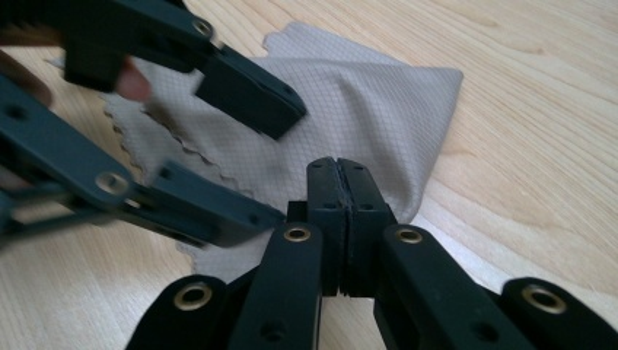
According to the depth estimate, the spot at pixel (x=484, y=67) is 19.2 cm from the camera.
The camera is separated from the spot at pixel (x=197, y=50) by 11.3 cm.
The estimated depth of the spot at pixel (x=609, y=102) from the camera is 17.8 cm.
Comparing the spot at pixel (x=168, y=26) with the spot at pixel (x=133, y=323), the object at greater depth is the spot at pixel (x=133, y=323).
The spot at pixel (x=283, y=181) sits 13.5 cm from the camera.
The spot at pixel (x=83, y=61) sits 11.8 cm from the camera.
